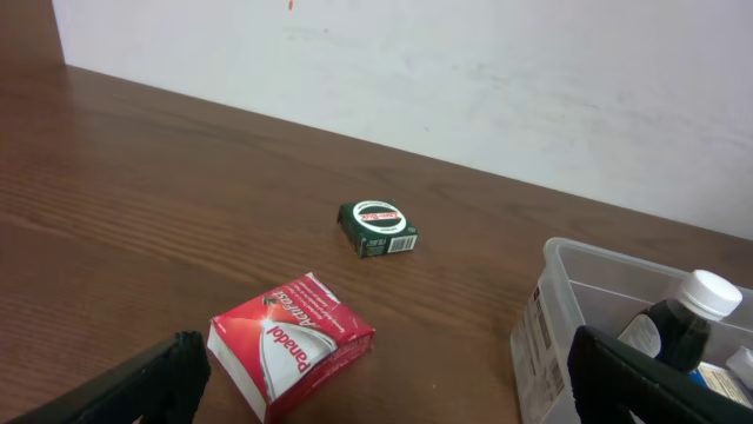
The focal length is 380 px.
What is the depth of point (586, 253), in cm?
28.4
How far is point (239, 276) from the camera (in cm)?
32.2
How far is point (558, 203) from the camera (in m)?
0.585
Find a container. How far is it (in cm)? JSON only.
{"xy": [600, 284], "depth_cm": 29.3}
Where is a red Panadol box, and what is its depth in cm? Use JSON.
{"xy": [291, 336], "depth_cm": 24.0}
